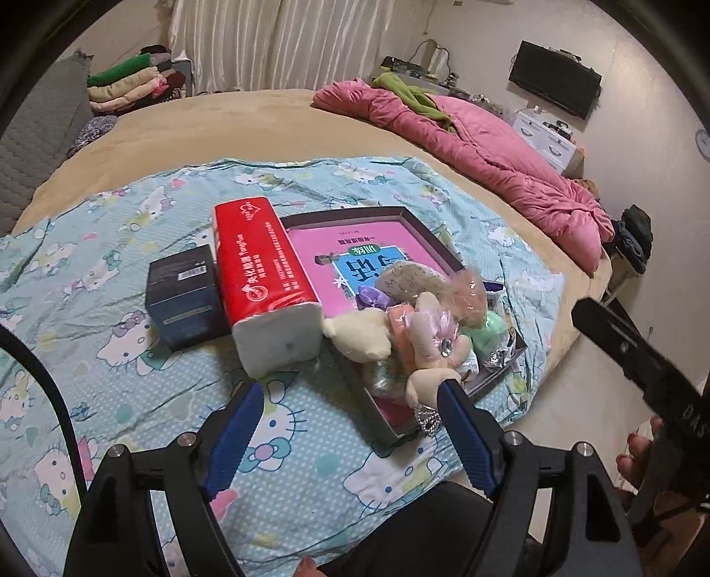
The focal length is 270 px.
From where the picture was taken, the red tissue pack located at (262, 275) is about 8.3 in away.
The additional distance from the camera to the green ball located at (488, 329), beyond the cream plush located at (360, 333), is 1.6 in.
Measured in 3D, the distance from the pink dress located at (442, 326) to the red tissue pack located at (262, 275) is 6.0 in.
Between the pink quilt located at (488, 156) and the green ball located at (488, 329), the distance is 29.4 in.
